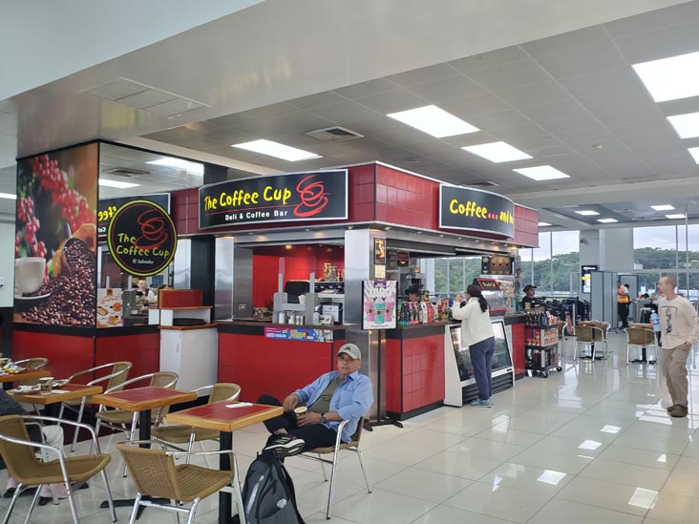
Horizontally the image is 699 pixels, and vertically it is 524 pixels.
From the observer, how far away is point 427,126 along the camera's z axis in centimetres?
728

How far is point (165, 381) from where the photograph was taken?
4.90m

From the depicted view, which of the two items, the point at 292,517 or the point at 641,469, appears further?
the point at 641,469

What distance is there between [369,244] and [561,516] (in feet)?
11.2

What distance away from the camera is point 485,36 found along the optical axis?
3.64m

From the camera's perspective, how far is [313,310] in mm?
6641

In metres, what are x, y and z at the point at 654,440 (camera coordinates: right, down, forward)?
(2.97, 1.74, 5.44)

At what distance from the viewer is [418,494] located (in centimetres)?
404

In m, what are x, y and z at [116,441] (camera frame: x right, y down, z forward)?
(-2.28, 1.76, 5.47)

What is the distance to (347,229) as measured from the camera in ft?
21.1

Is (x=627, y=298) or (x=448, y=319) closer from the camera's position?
(x=448, y=319)

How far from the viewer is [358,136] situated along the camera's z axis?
25.5ft

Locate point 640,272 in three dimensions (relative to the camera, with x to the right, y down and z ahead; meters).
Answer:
(9.62, 0.35, 18.50)

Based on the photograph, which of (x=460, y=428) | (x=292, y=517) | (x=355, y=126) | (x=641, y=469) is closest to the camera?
(x=292, y=517)

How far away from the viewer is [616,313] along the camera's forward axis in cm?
1712

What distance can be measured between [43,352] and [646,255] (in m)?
18.6

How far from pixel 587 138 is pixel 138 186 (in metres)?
7.54

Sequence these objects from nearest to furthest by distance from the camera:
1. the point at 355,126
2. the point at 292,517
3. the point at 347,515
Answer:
1. the point at 292,517
2. the point at 347,515
3. the point at 355,126

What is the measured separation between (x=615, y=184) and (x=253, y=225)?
766 cm

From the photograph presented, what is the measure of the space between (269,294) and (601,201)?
7.37 meters

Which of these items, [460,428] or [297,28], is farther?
[460,428]

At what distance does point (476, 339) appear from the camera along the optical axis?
6961mm

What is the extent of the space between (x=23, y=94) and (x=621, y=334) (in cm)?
1590
